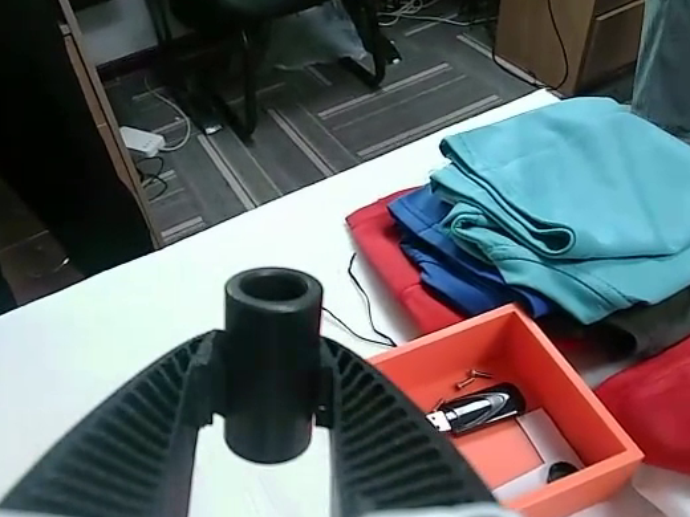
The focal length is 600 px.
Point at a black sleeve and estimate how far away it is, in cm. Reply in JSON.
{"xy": [272, 361], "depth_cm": 12.3}
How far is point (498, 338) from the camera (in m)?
0.36
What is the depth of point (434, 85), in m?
1.99
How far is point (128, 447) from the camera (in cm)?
9.5
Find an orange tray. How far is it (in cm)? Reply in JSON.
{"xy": [498, 450], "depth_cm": 34.0}
